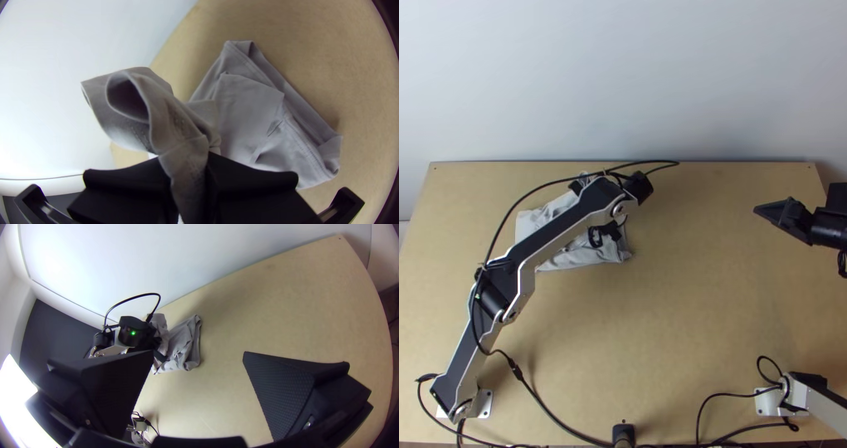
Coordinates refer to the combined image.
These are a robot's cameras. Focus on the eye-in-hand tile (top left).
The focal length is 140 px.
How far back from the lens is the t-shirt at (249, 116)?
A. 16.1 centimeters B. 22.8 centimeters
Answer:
A
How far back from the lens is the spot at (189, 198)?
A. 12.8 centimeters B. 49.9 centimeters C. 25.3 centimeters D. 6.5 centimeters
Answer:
D
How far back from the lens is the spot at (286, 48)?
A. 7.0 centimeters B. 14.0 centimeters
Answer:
B
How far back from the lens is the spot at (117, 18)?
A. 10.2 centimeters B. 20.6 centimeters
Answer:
B
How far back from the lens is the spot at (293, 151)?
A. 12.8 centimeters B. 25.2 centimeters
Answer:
A
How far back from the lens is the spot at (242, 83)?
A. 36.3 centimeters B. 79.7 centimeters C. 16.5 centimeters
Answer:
C
